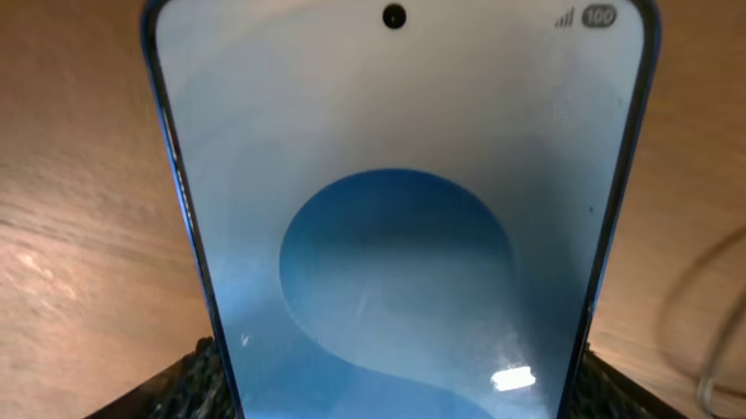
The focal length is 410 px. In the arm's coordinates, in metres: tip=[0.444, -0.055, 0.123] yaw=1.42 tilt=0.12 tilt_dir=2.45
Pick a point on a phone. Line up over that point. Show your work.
Phone: at (402, 126)
Where the gripper would land: (403, 367)
Error right in the image ≈ -0.001 m
Error up in the image ≈ 0.055 m
Image right, in the arm's axes = (cos(yaw), sin(yaw)) = (cos(1.42), sin(1.42)) = (0.150, 0.989)
Image up, in the arm's axes = (-sin(yaw), cos(yaw)) = (-0.989, 0.150)
Move = error right · image right + error up · image up = -0.001 · (0.150, 0.989) + 0.055 · (-0.989, 0.150) = (-0.055, 0.007) m
Target = tip + move = (0.444, -0.055) + (-0.055, 0.007) = (0.389, -0.048) m
Distance to move = √((-0.055)² + 0.007²) = 0.055 m
Already lined up (within 0.02 m)? 0.055 ≥ 0.02, so no
